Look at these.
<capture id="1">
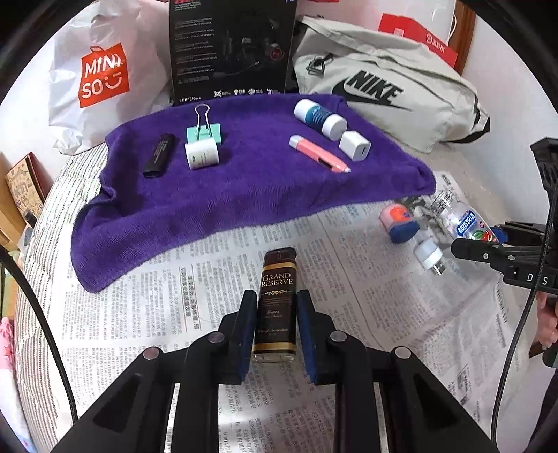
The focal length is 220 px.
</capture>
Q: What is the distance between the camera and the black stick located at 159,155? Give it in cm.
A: 20.1 cm
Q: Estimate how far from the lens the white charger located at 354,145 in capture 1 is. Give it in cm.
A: 22.3 cm
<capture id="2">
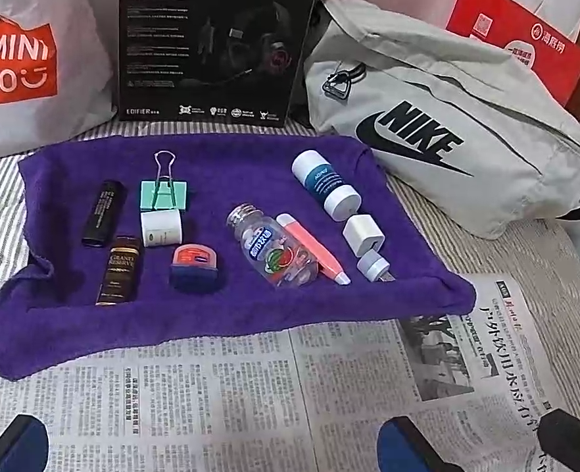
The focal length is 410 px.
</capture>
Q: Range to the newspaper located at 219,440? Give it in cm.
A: 22.9 cm
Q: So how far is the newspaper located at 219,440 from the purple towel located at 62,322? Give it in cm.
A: 12.8 cm
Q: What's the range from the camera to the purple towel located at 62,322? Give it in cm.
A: 22.2 cm
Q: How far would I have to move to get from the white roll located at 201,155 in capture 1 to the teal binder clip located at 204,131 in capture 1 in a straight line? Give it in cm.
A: 6.1 cm
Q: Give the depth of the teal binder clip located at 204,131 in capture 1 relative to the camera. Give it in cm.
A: 22.2 cm
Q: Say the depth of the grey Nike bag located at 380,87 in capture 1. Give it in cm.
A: 25.8 cm
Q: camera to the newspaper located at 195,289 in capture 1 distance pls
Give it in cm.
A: 14.2 cm
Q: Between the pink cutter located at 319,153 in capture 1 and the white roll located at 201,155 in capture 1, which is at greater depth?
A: The pink cutter
